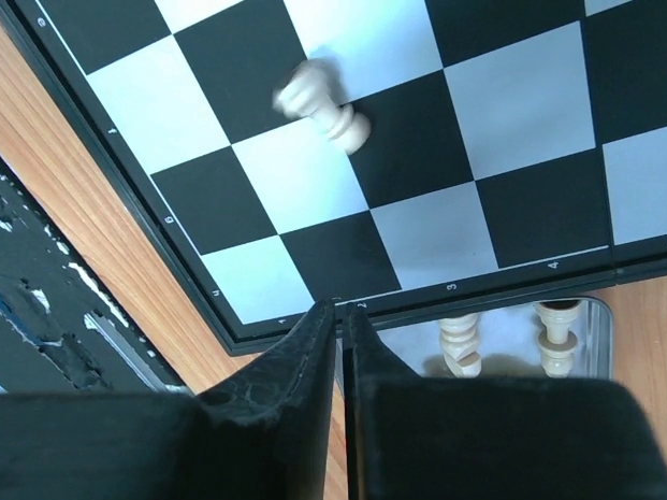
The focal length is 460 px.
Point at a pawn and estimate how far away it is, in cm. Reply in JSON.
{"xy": [302, 99], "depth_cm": 13.4}
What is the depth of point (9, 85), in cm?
17.4
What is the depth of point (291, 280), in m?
0.178
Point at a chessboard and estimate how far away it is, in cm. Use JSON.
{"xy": [586, 151], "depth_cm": 13.4}
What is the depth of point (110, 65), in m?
0.142
